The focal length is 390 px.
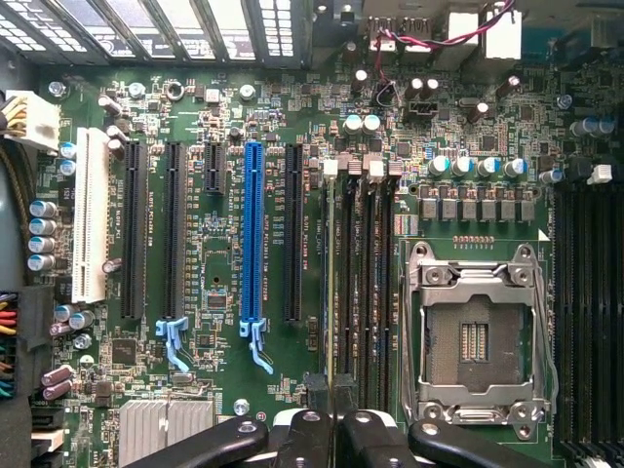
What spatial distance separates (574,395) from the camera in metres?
0.200

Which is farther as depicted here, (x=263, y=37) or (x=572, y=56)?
(x=572, y=56)

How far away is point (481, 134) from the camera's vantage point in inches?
8.11

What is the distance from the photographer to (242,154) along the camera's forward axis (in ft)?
0.667

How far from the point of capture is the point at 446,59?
0.638ft

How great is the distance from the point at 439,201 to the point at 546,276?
0.071m

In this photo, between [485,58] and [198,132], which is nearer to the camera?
[485,58]

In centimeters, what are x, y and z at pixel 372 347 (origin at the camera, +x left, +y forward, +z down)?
(-3.2, 19.9, 5.7)

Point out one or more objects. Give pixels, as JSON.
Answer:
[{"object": "ram", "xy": [331, 284]}]

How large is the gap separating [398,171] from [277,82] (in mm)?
81

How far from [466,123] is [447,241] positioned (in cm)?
6.5

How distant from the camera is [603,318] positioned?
0.662ft

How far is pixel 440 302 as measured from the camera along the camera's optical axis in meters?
0.195

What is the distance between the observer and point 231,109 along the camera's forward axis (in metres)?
0.204

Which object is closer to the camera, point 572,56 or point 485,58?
point 485,58

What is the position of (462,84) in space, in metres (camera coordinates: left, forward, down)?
(-0.082, 0.206, -0.083)

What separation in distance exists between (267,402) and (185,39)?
18.5cm

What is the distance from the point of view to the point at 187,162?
0.202 m
